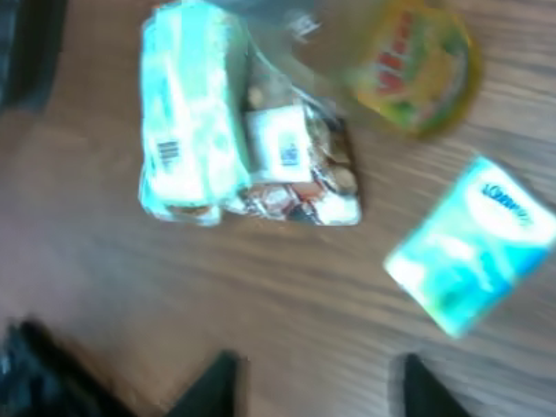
Q1. Would you say the bag seen at [226, 128] or the teal packet seen at [476, 244] is farther from the camera? Reply in plain English.
A1. Depth comparison of the bag seen at [226, 128] and the teal packet seen at [476, 244]: the farther is the bag.

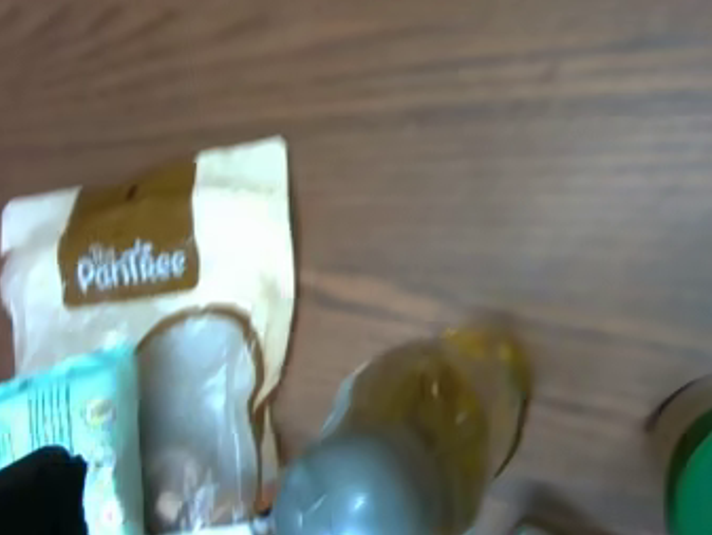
Q2. Would you say the brown-and-cream snack pouch seen at [165, 261] or the surface at [573, 396] is farther from the camera? Reply in plain English.
A2. Depth comparison of the brown-and-cream snack pouch seen at [165, 261] and the surface at [573, 396]: the farther is the brown-and-cream snack pouch seen at [165, 261].

